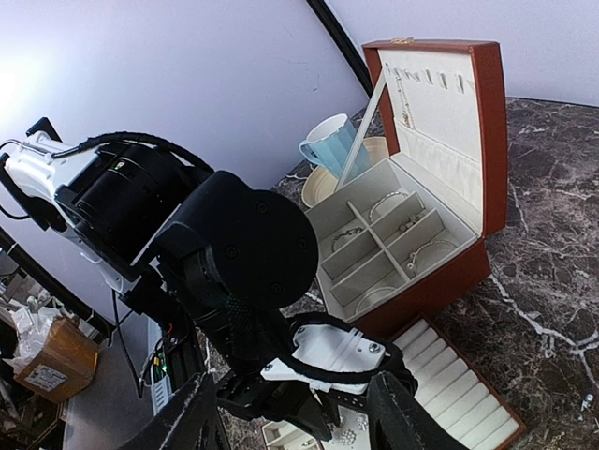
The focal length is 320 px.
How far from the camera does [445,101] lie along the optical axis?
0.900 feet

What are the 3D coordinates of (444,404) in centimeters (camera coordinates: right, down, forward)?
(12.6, 14.7, 21.5)

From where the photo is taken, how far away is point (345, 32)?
762mm

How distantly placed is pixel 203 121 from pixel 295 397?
2.226 ft

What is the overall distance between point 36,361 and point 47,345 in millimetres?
61

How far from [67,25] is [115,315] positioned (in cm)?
72.3

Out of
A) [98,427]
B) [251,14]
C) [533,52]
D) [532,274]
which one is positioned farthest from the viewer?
[251,14]

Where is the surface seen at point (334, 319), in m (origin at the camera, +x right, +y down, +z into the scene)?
(0.030, 0.064, 0.214)

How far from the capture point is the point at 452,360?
0.238 metres

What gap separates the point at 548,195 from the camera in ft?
0.982

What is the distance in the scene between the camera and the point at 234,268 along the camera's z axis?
0.133 metres

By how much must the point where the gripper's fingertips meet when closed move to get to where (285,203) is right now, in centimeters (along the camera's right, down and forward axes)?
(-0.3, -6.2, 5.9)

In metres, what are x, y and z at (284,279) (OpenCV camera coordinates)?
(-0.003, 0.024, 0.144)

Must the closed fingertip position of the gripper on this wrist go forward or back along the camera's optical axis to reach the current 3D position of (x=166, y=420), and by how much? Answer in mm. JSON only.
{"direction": "back", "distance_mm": 34}

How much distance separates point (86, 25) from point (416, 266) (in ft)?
2.676

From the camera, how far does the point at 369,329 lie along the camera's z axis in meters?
0.300

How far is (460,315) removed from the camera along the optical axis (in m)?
0.286

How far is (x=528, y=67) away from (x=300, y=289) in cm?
57.7

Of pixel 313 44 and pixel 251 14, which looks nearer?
pixel 251 14

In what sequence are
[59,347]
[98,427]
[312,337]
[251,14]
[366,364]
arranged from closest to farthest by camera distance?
[366,364] < [312,337] < [98,427] < [59,347] < [251,14]

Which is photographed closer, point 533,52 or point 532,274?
point 532,274

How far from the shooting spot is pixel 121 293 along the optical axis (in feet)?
1.673

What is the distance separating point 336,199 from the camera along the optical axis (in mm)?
474

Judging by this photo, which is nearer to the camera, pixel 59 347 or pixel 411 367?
pixel 411 367

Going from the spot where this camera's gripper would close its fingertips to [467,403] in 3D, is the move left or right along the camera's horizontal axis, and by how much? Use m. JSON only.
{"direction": "right", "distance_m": 0.142}

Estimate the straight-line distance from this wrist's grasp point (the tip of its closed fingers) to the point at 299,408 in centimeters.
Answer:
13.1

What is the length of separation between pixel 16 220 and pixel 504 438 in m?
0.963
